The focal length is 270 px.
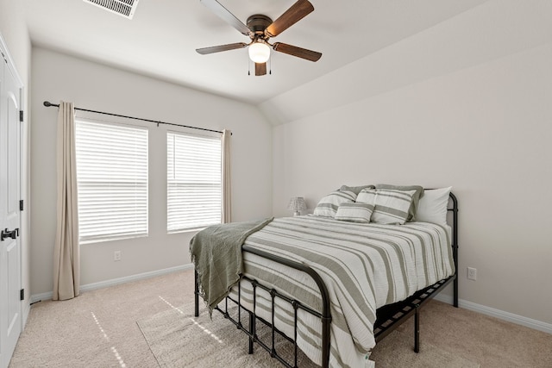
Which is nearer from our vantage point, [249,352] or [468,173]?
[249,352]

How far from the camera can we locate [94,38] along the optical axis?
2779 millimetres

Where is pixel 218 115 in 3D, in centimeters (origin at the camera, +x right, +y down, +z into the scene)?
(-94, -112, 445)

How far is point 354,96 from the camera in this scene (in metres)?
3.78

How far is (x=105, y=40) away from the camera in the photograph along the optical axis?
2.82 meters

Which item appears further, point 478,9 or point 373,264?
point 478,9

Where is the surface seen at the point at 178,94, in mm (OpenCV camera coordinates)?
(-1432, -1323, 4000)

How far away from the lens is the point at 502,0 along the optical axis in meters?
2.19

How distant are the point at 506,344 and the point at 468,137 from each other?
186cm

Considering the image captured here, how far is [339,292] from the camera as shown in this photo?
1378mm

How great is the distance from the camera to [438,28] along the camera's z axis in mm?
2551

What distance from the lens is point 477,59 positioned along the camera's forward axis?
8.83 ft

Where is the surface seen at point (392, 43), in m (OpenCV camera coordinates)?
(1.23, -1.48, 2.85)

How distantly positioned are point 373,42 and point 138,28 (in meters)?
2.34

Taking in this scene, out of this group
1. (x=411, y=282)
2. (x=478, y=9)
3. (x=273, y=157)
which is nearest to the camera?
(x=411, y=282)

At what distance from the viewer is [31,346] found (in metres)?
2.09

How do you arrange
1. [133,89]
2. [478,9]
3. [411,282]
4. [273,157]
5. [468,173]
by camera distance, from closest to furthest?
[411,282]
[478,9]
[468,173]
[133,89]
[273,157]

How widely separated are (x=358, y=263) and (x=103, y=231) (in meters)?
3.18

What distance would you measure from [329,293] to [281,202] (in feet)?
12.0

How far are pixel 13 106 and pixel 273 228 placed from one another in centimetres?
226

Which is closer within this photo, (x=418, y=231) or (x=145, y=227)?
(x=418, y=231)

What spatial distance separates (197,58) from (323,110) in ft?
6.68

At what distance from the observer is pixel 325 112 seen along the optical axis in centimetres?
428
